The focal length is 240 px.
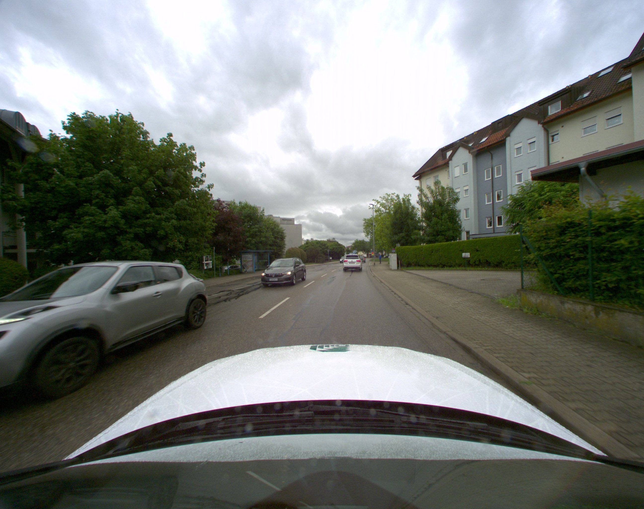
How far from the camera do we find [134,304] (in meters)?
3.85

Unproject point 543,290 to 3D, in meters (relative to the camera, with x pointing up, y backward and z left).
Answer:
(-0.82, -5.40, -4.85)

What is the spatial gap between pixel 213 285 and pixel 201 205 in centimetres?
1023

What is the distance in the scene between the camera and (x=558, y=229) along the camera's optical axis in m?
5.10

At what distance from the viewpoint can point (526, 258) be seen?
594 centimetres

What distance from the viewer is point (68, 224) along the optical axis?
31.5ft

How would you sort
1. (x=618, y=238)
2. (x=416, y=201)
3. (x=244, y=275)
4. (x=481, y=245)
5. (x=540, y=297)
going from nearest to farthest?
(x=618, y=238) < (x=540, y=297) < (x=481, y=245) < (x=244, y=275) < (x=416, y=201)

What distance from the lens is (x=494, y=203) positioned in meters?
27.6

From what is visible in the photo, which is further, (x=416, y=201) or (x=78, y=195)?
(x=416, y=201)

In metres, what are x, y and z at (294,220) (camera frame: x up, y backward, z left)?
(9.84, -73.37, 9.63)

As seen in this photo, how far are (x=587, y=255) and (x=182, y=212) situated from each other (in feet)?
47.8

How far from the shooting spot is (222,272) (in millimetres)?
20963

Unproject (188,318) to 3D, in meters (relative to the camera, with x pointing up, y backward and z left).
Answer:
(-1.40, -5.23, 2.99)

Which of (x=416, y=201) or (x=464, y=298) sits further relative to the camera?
(x=416, y=201)

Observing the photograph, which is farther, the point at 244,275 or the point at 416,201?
the point at 416,201

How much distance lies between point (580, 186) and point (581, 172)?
160 centimetres

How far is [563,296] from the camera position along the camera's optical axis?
15.3 ft

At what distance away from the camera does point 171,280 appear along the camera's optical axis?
472cm

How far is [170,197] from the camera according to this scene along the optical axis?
1201 centimetres

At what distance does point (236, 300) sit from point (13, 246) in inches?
645

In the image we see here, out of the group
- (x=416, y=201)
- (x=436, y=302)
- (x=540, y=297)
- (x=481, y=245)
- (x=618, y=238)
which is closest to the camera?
(x=618, y=238)

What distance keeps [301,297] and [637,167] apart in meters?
10.5

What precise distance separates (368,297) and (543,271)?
4950 millimetres
